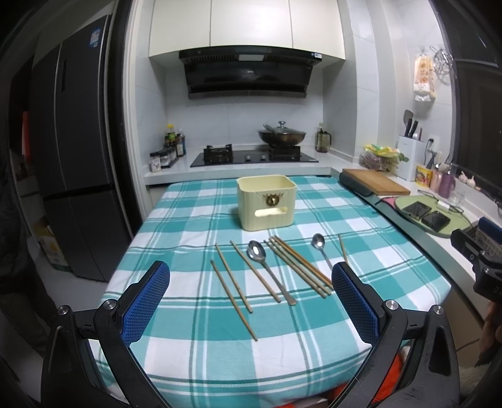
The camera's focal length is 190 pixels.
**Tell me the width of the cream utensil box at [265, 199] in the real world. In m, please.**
0.162 m

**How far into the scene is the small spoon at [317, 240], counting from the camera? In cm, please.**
47.8 cm

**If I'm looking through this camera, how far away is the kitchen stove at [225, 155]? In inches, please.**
45.4 in

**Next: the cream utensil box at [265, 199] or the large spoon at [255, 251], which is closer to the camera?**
the large spoon

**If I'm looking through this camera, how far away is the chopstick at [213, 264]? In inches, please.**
17.1 in

